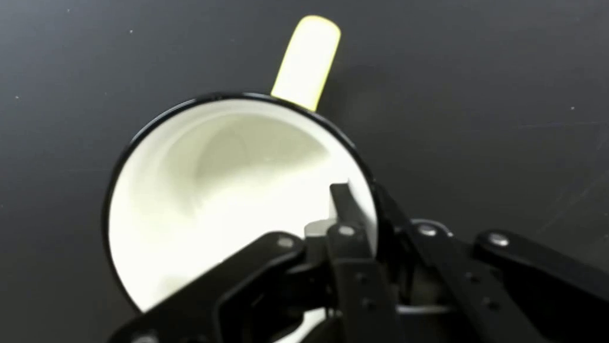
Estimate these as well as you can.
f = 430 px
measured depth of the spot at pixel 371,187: 14.8 cm.
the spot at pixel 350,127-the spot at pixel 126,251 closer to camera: The spot at pixel 126,251.
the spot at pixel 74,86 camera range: 21.8 cm.
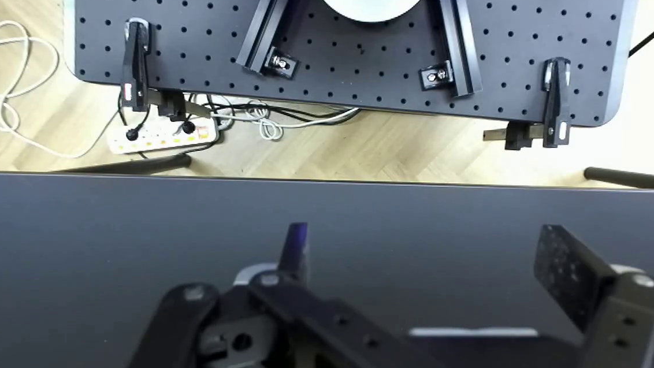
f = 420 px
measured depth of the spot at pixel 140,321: 57.7 cm.
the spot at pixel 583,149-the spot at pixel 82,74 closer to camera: The spot at pixel 82,74.
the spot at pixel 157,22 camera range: 55.4 cm.
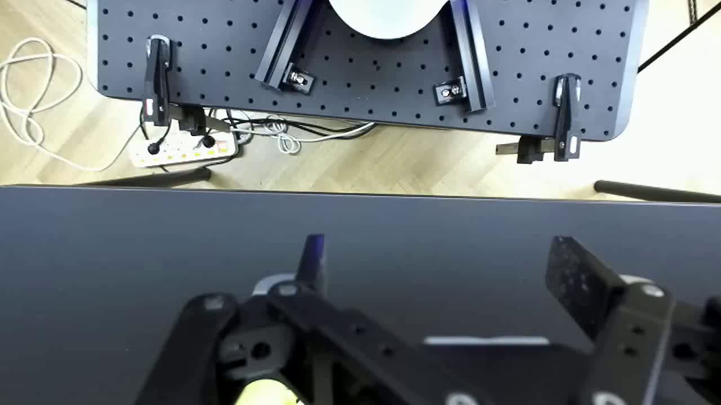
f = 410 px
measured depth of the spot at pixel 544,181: 136.4 cm.
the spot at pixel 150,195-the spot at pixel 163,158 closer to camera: The spot at pixel 150,195.
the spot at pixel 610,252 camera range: 55.3 cm.
